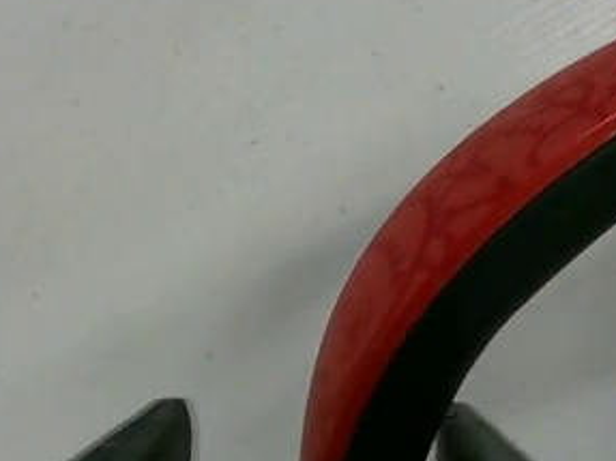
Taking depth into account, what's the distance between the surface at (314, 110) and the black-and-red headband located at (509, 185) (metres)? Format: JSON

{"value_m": 0.240}

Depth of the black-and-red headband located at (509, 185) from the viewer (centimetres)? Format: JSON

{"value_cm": 9.8}

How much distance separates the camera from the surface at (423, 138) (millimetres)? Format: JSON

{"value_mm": 323}

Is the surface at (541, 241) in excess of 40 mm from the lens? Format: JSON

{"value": true}

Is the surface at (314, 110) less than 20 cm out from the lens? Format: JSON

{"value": false}

